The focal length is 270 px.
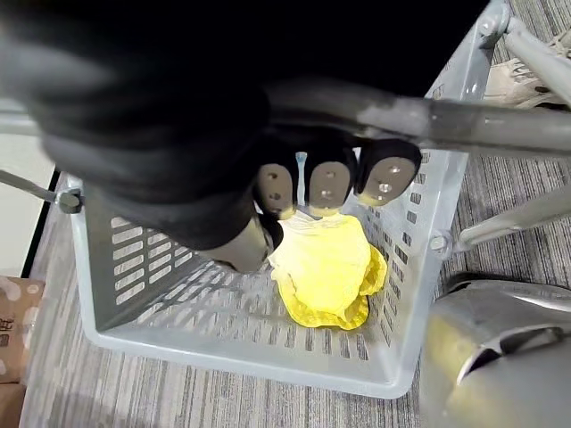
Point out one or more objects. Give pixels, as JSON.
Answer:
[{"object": "yellow vegetable", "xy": [325, 267]}]

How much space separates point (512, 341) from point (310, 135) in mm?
189

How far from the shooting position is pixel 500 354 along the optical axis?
16.4cm

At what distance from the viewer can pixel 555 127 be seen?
0.208ft

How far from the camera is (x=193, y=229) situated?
70 millimetres

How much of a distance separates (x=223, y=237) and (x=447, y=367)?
0.190 metres

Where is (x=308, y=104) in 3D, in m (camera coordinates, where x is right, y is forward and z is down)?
(0.007, 0.062, -0.028)

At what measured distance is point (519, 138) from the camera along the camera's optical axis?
6.5 centimetres

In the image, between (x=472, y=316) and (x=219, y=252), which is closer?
(x=219, y=252)

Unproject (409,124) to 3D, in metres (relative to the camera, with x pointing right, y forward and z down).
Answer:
(0.032, 0.065, -0.024)

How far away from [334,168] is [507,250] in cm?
61.9

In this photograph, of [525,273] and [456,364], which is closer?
[456,364]

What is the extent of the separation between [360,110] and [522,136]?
0.040 m

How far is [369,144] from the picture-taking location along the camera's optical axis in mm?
75

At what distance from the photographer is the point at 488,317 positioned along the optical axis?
190 mm

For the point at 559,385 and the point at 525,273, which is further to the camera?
the point at 525,273

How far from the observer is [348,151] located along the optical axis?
7.7 cm

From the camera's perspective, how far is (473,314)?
200mm
